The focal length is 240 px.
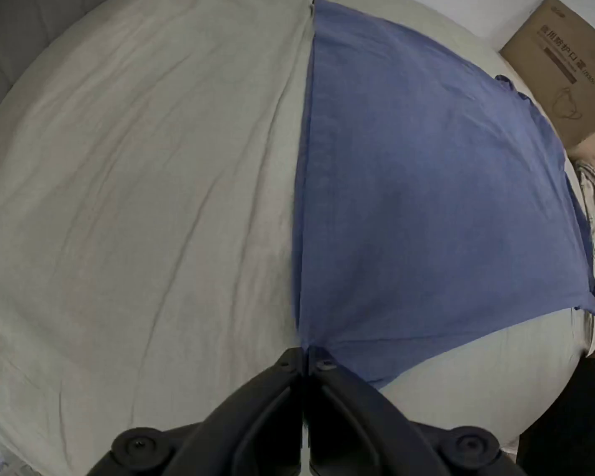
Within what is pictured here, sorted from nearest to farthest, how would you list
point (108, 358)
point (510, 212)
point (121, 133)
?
point (108, 358) → point (121, 133) → point (510, 212)

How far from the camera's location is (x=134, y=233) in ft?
0.413

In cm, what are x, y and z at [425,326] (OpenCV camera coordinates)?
(9.9, 6.7, 15.7)

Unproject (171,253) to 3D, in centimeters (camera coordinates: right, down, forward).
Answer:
(-7.4, 0.9, 12.7)

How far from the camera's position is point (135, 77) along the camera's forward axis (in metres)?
0.162

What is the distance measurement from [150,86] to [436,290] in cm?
30.1

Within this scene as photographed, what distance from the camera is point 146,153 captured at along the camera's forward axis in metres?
0.141

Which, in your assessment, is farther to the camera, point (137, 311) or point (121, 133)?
point (121, 133)

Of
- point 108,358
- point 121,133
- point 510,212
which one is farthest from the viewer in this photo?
point 510,212

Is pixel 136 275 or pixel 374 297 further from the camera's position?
pixel 374 297

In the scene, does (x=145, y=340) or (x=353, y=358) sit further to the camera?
(x=353, y=358)

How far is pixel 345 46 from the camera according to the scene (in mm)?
221

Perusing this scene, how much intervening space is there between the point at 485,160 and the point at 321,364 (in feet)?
0.904

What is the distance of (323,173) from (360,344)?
0.398ft

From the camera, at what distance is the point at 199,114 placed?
0.513 feet

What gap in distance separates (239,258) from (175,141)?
9.7 cm

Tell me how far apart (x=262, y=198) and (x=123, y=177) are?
0.328 ft

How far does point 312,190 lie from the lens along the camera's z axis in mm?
158

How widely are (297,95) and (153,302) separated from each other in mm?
188

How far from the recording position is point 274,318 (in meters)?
0.135

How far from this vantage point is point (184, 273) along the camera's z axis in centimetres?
12.7

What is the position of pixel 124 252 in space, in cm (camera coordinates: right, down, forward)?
(-10.7, 0.7, 12.3)

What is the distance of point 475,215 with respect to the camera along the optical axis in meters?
0.188
